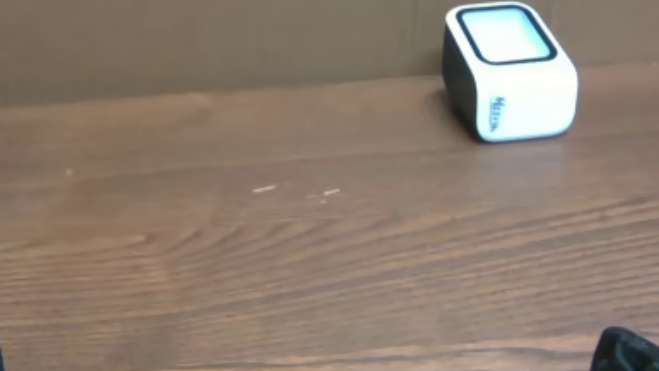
Less than 10 centimeters between the lens and the spot at (323, 342)? Reply YES or NO.
=> NO
Does the camera see the spot at (424, 19) at a greater distance than the spot at (506, 272)? Reply YES or NO.
=> YES
What depth does the camera see the spot at (270, 250) at? Use centimeters.
=> 37.7 centimeters
Measure how far the spot at (506, 272) and the spot at (231, 228) are from each other. Use centimeters.
=> 18.7 centimeters
